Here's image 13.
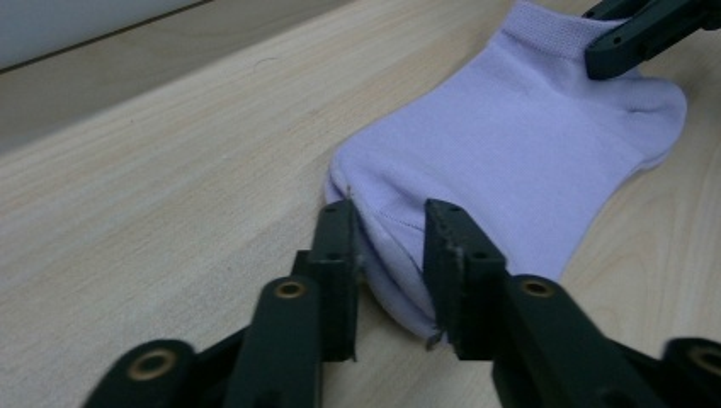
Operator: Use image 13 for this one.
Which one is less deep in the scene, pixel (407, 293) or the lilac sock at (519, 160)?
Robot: Pixel (407, 293)
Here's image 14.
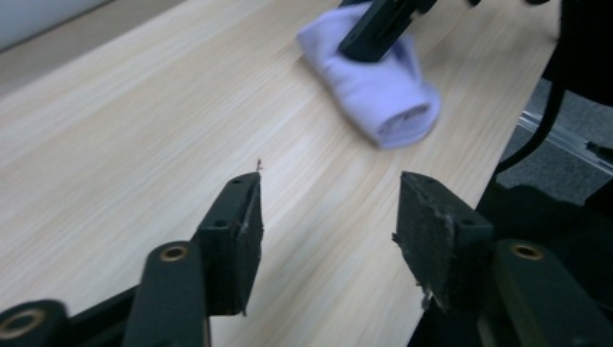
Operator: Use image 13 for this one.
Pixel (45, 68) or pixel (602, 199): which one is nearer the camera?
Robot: Pixel (45, 68)
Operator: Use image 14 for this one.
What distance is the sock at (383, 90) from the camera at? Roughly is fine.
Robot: 0.17 m
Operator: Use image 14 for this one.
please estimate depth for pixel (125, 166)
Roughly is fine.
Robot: 0.15 m
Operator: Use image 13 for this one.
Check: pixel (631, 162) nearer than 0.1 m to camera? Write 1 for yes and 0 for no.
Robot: 0
